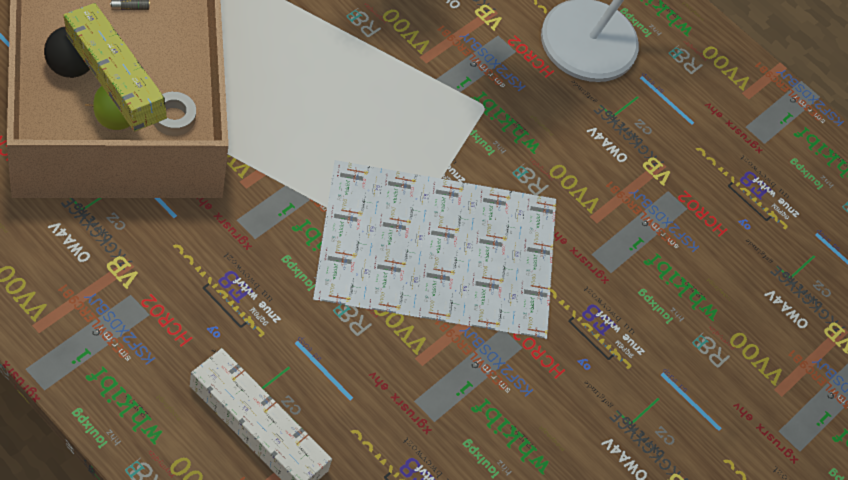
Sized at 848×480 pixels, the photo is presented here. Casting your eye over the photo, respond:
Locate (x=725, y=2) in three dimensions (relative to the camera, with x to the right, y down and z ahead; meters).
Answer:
(0.609, -0.480, 3.295)

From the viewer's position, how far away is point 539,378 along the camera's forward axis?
6.624ft

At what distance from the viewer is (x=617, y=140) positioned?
222.5 centimetres

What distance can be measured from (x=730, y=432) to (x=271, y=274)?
60.3cm

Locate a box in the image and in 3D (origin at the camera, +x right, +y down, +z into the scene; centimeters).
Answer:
(258, 419), at (-19.1, 20.8, 188.6)

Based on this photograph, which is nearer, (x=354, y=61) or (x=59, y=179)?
(x=59, y=179)

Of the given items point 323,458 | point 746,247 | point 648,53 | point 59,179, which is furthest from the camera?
point 648,53

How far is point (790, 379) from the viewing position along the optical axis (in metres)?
2.079

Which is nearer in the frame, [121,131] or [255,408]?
[255,408]

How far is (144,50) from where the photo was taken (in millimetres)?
2164

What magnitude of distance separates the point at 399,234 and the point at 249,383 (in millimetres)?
306

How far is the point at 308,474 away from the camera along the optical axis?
6.108ft

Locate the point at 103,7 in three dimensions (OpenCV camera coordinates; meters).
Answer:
(-0.430, -0.312, 2.188)

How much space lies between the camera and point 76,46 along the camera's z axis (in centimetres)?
205.1

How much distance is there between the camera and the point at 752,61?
2.337 meters

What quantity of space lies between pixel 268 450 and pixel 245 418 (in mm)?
47

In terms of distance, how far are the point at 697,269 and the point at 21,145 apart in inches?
34.42

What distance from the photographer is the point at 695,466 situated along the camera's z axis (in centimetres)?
199.4
